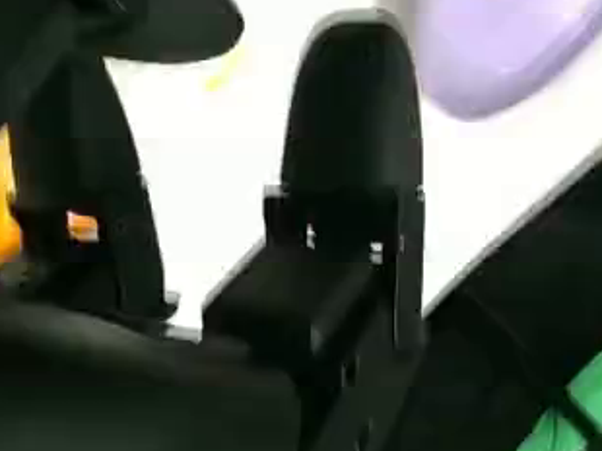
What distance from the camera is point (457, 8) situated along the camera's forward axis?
0.36 m

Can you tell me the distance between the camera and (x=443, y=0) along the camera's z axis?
1.151ft

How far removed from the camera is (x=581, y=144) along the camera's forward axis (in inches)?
23.62

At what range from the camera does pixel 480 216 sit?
58.0 centimetres

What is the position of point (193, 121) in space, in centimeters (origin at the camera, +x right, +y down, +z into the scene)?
(-4.4, -4.3, 31.4)

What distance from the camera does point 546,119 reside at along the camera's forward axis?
53.5cm

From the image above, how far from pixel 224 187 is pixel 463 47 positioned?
141 millimetres

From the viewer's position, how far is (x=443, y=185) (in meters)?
0.51

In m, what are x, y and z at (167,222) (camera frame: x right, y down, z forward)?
(-0.060, -0.001, 0.349)

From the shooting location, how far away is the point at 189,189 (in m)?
0.34

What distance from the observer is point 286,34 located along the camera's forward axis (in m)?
0.31

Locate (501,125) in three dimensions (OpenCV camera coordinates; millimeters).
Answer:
(133, -66, 500)

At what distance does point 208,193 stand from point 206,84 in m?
0.06

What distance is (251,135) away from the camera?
1.128 ft
